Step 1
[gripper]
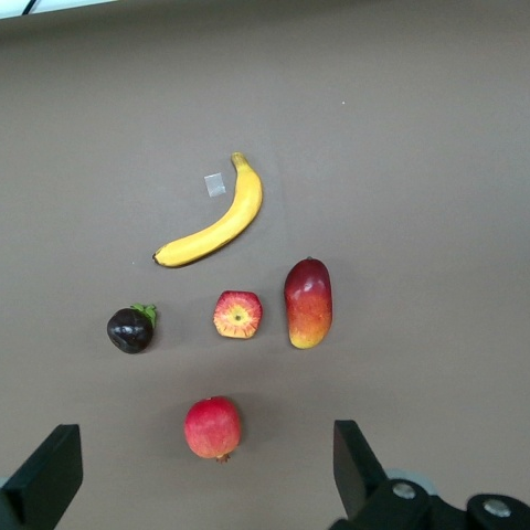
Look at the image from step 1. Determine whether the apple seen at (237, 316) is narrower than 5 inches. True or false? true
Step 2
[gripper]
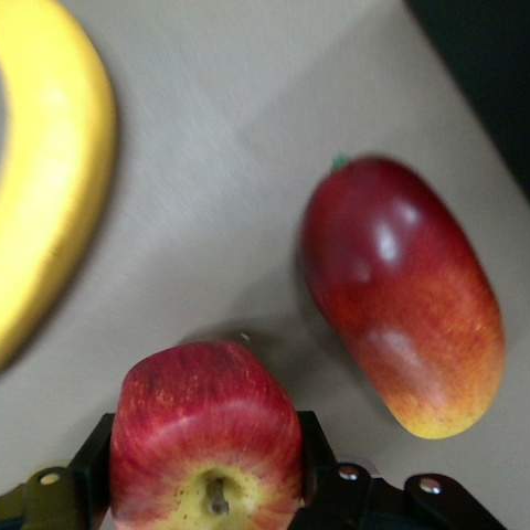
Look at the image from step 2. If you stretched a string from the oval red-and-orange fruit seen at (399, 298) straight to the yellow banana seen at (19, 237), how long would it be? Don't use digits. six inches
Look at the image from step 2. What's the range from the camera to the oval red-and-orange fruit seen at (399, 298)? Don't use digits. six inches
